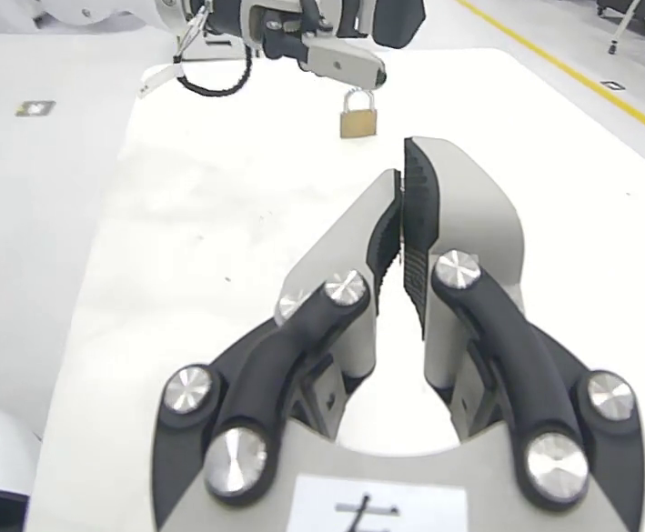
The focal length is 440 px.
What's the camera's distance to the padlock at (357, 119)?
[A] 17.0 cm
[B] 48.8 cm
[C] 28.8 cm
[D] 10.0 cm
[B]

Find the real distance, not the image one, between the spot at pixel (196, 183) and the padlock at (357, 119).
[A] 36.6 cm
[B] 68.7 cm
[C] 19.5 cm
[C]

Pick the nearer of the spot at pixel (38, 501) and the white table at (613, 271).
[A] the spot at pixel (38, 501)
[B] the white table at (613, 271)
[A]

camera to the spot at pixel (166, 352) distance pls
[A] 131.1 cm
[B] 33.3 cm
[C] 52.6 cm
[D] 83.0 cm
[B]

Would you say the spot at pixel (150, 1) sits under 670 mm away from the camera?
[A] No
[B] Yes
[B]

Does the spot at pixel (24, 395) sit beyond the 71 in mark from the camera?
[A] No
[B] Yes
[A]

